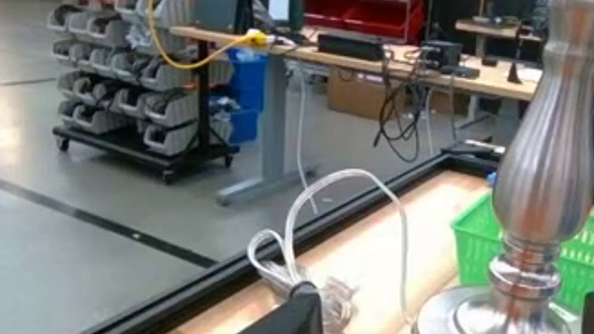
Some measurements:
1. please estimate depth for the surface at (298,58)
It's about 7.2 feet away.
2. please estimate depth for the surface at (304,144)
It's about 10.7 feet away.
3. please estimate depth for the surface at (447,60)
It's about 7.1 feet away.
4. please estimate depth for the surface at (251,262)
It's about 1.6 feet away.
